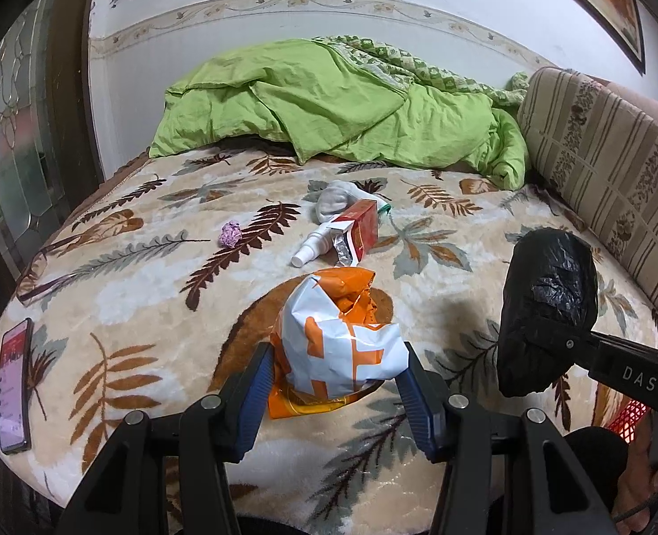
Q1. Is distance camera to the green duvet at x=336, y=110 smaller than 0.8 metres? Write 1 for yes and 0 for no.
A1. 1

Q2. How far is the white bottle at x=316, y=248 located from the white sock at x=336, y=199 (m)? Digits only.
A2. 0.089

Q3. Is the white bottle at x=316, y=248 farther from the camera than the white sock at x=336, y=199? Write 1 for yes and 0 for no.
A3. 0

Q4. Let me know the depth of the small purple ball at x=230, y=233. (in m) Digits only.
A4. 0.308

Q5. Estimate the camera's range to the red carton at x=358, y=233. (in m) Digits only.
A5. 0.306

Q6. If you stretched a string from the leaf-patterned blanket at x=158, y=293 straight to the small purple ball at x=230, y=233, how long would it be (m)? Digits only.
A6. 0.110

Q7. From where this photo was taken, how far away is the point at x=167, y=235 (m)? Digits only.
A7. 0.330

